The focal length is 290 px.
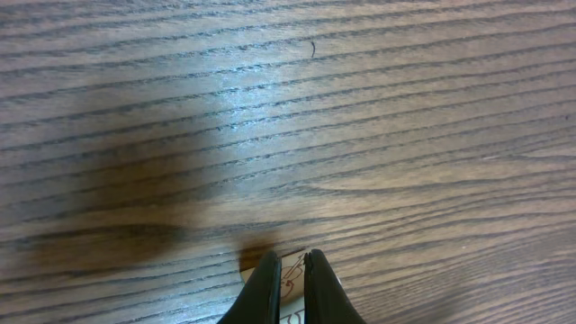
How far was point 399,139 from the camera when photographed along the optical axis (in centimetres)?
14.0

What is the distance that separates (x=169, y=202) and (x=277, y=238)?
0.149 feet

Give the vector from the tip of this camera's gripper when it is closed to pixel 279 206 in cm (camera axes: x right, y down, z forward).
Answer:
(-0.3, -1.5, 2.7)

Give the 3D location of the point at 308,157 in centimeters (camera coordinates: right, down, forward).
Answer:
(0.8, -0.2, 12.5)

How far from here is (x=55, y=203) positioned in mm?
96

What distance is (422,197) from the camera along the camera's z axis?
0.484ft

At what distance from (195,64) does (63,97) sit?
44 mm

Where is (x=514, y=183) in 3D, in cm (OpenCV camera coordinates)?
(13.2, 1.2, 17.0)

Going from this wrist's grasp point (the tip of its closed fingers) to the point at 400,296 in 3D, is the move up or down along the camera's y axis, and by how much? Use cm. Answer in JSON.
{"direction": "down", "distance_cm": 3.5}

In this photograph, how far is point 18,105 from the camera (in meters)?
0.090

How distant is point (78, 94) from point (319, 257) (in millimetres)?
94

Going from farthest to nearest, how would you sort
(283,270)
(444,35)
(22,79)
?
(444,35) > (283,270) > (22,79)

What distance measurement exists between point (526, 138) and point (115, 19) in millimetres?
215

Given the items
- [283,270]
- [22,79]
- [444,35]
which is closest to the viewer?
[22,79]

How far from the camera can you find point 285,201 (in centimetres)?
12.3

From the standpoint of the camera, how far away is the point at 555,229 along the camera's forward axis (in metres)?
0.187

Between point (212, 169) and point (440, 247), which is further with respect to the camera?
point (440, 247)

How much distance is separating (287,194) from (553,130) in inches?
6.96

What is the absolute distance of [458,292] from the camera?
0.162m

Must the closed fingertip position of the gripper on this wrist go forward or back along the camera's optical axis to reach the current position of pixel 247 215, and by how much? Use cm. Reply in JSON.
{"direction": "forward", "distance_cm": 2.2}

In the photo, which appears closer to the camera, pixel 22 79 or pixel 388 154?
pixel 22 79

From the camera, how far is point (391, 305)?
0.480ft

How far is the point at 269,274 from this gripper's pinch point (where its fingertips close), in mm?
20

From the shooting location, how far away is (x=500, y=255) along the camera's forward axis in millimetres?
171

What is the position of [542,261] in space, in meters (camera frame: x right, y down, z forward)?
(0.161, 0.063, 0.185)

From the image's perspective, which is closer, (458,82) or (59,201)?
(59,201)

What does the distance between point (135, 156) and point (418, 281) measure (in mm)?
145
